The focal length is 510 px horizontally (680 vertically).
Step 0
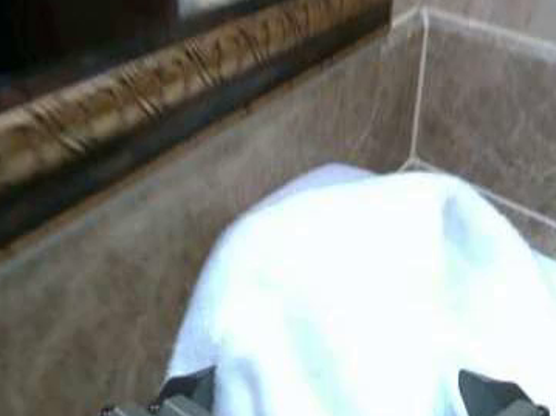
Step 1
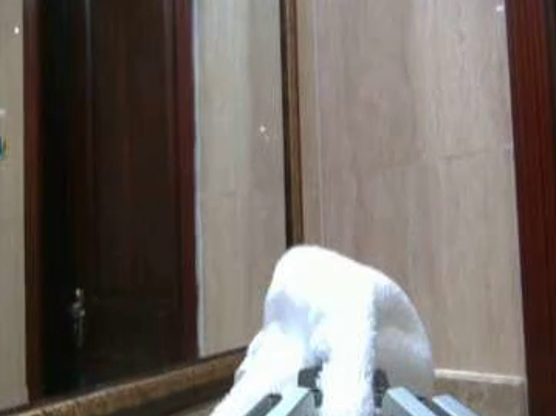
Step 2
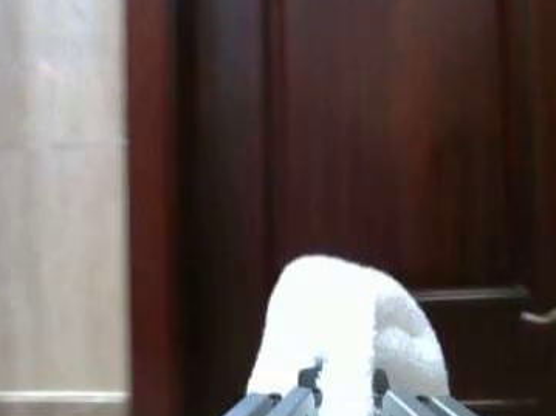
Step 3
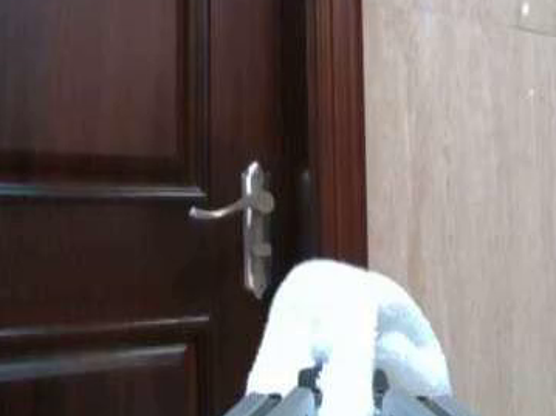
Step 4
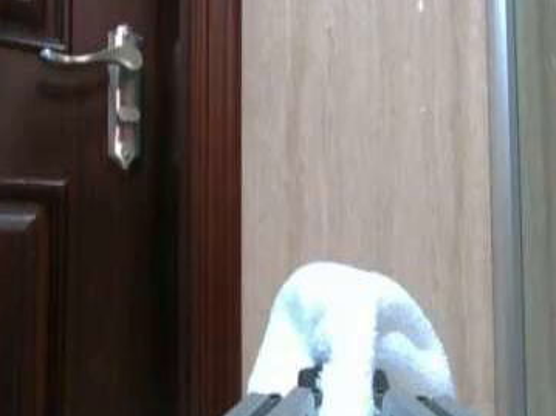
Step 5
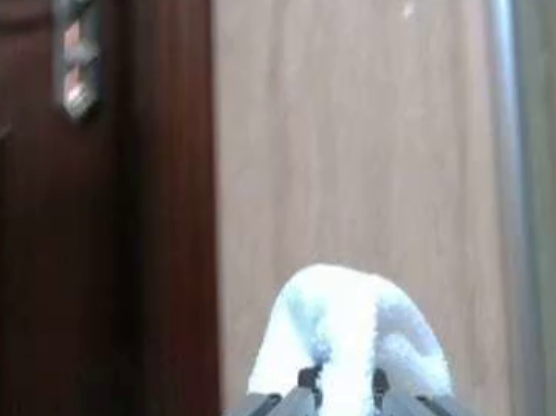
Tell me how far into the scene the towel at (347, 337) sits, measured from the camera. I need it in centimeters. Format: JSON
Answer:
{"result_cm": 21}
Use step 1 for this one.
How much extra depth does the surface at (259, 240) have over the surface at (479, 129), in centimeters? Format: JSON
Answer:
{"result_cm": 28}
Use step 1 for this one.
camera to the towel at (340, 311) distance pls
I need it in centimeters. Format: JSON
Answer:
{"result_cm": 21}
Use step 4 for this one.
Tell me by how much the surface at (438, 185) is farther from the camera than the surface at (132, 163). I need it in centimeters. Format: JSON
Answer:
{"result_cm": 13}
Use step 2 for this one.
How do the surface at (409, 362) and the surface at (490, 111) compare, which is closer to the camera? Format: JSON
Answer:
{"result": "surface at (409, 362)"}
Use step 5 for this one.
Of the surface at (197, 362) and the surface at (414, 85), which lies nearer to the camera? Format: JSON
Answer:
{"result": "surface at (197, 362)"}
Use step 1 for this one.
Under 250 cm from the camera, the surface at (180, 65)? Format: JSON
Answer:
{"result": true}
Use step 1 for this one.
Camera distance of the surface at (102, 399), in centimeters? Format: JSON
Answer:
{"result_cm": 59}
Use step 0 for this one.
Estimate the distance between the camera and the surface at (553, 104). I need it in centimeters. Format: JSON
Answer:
{"result_cm": 42}
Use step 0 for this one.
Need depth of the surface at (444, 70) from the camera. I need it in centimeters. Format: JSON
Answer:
{"result_cm": 47}
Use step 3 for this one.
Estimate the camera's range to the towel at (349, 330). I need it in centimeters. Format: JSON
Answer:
{"result_cm": 20}
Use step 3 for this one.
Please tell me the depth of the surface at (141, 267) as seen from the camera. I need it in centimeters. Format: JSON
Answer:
{"result_cm": 71}
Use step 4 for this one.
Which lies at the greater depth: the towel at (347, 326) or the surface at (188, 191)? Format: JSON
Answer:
{"result": "surface at (188, 191)"}
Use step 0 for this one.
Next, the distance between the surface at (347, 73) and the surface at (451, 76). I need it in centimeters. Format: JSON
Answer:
{"result_cm": 15}
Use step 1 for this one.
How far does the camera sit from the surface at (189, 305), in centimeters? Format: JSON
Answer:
{"result_cm": 125}
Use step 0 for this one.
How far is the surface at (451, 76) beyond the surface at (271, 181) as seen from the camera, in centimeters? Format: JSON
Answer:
{"result_cm": 14}
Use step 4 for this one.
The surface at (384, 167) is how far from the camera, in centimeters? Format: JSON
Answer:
{"result_cm": 78}
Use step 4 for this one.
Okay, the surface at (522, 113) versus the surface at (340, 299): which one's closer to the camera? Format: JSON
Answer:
{"result": "surface at (340, 299)"}
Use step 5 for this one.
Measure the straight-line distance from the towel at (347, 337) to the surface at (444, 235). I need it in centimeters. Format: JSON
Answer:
{"result_cm": 57}
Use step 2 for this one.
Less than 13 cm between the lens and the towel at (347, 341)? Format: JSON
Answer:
{"result": false}
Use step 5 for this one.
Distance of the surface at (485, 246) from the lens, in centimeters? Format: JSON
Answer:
{"result_cm": 77}
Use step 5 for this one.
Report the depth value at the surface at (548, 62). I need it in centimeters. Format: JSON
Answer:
{"result_cm": 80}
